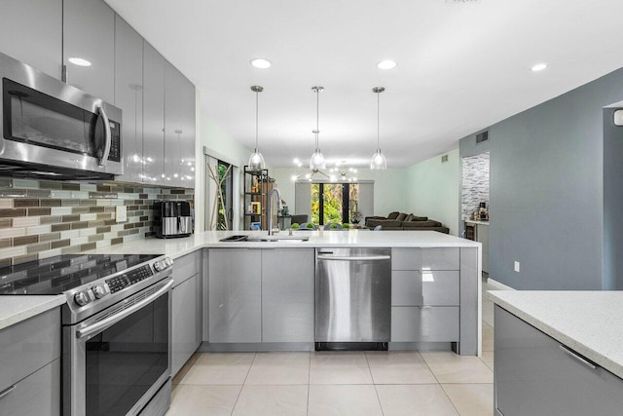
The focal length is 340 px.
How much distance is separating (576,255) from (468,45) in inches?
97.3

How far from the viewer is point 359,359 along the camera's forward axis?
2555 mm

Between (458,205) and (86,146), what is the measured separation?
6.60 metres

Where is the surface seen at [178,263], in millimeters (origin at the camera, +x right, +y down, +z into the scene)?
(-863, 360, 2182)

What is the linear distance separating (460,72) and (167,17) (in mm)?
2302

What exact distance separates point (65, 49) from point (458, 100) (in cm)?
351

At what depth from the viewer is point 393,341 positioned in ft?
8.58

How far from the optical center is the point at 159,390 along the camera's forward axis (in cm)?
182

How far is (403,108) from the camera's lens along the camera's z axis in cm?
397

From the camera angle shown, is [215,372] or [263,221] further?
[263,221]

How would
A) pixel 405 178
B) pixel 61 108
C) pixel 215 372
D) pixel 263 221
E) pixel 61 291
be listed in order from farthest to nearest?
pixel 405 178 > pixel 263 221 > pixel 215 372 > pixel 61 108 > pixel 61 291

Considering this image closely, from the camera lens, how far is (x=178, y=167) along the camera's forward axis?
2750mm

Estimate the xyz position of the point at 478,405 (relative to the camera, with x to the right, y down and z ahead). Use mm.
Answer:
(985, 1166, 1982)

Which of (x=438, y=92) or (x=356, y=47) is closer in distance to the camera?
(x=356, y=47)

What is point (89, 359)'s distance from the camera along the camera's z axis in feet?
4.13

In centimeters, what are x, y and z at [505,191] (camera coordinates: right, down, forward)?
(271, -23, 469)

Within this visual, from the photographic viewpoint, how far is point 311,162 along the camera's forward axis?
3.45 meters

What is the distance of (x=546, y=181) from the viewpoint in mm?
3838

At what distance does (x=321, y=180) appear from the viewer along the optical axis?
1085 cm

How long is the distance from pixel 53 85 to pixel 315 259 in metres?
1.87

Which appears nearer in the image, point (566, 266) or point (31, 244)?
point (31, 244)

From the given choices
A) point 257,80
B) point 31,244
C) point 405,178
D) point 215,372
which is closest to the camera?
point 31,244

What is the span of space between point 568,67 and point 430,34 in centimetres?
147
